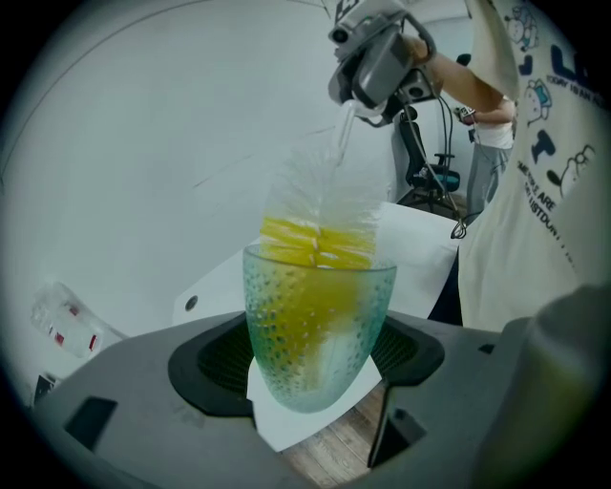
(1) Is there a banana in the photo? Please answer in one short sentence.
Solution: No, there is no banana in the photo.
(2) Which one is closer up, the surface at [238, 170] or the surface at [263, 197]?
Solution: The surface at [238, 170]
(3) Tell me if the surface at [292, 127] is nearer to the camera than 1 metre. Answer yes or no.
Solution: Yes
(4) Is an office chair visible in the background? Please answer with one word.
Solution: Yes
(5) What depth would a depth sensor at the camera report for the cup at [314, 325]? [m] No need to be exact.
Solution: About 0.05 metres
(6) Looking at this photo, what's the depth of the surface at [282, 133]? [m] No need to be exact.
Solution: About 0.66 metres
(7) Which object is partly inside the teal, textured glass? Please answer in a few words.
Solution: A yellow and white bristle brush
